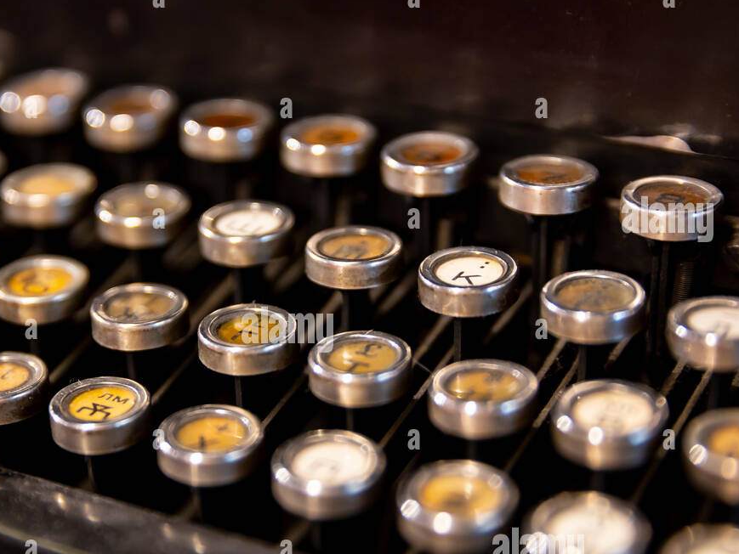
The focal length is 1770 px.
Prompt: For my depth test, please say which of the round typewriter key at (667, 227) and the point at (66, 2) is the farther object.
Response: point at (66, 2)

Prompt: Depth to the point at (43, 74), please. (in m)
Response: 0.293

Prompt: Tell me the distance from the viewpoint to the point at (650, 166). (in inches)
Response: 9.7

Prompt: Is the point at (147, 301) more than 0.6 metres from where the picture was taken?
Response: no

